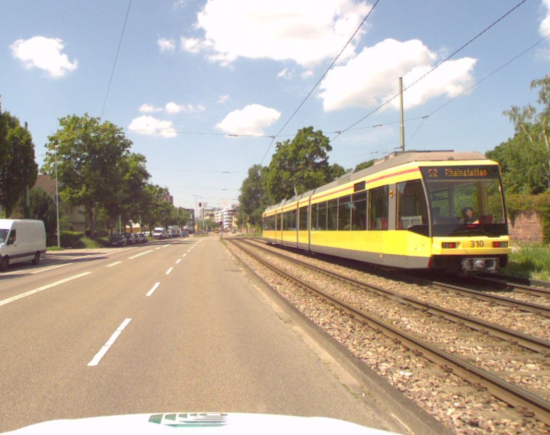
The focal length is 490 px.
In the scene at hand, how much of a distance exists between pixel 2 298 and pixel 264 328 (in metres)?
6.68

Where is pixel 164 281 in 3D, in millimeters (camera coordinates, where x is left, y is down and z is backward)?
(3536, 1967, -14881)

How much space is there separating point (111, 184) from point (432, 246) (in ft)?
156

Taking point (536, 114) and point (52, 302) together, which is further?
point (536, 114)

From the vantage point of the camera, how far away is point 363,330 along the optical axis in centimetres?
763

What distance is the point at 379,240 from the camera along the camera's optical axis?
15083 millimetres

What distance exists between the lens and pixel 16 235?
2378 cm

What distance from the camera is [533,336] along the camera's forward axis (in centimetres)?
742

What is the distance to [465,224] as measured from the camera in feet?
49.3

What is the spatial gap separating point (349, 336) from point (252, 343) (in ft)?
4.46

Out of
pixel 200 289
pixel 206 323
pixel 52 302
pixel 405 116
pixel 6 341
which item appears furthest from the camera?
pixel 405 116

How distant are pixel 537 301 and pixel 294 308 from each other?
5.13 m

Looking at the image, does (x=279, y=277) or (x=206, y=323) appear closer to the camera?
(x=206, y=323)

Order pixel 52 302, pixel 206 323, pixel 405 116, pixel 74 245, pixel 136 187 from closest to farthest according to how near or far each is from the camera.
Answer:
pixel 206 323 → pixel 52 302 → pixel 405 116 → pixel 74 245 → pixel 136 187

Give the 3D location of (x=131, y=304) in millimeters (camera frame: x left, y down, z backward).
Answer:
(3079, 1805, -9905)

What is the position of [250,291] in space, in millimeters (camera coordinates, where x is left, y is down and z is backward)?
(721, 1847, -12333)

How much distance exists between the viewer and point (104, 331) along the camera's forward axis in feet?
23.3

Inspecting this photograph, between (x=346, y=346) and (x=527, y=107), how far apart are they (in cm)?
5186

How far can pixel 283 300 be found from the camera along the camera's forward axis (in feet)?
33.0

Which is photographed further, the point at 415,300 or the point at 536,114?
the point at 536,114

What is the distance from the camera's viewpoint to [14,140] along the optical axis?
34.6 meters

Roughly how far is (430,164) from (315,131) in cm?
6751

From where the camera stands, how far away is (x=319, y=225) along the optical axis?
885 inches
